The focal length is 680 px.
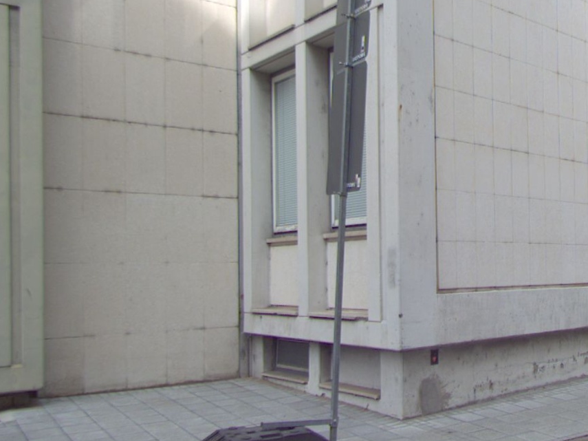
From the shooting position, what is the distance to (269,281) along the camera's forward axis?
8.97 meters

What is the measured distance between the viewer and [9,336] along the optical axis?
742 cm

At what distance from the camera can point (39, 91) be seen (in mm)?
7702

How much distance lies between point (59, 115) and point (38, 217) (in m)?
1.27

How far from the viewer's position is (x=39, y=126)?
767 centimetres

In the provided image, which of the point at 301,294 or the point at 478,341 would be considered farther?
the point at 301,294

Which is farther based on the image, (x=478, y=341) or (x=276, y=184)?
(x=276, y=184)

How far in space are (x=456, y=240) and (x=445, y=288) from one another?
50 centimetres

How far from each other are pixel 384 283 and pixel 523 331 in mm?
1854

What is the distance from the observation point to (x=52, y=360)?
26.4 ft

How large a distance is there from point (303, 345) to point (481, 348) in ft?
7.42

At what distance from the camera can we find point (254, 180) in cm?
895

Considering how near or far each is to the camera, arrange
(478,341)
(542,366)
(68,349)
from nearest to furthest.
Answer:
(478,341), (542,366), (68,349)

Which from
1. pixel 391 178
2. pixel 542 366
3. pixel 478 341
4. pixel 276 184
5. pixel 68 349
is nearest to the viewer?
pixel 391 178

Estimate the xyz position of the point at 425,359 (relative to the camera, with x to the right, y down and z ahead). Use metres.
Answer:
(1.32, 1.34, 6.69)

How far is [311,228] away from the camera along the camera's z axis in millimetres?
7810

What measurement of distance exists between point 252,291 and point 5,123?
10.5ft

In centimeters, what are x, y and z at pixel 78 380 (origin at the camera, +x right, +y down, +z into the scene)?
(-234, 174, 816)

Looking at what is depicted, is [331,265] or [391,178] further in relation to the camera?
[331,265]

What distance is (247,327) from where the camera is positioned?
350 inches

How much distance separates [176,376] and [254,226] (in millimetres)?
1990

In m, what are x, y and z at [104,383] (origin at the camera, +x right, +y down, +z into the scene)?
(-2.10, 1.81, 8.30)

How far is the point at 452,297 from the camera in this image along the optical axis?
22.2 feet
